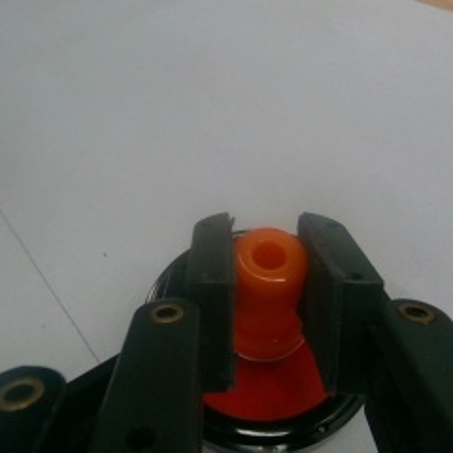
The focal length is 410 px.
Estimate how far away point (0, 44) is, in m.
0.264
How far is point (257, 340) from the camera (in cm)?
9.5
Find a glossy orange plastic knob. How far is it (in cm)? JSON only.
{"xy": [270, 253], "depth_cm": 9.6}
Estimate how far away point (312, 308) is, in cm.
8.7
